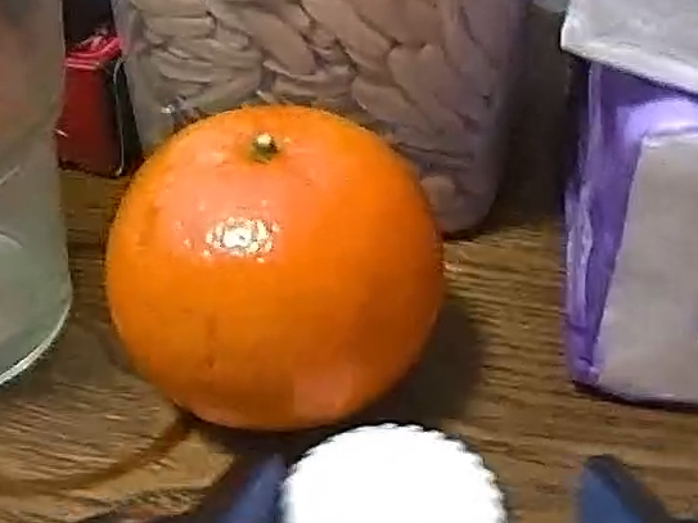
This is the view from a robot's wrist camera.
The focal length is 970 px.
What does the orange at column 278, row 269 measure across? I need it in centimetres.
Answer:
6.2 cm
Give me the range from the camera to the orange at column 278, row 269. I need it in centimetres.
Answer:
16.2 cm
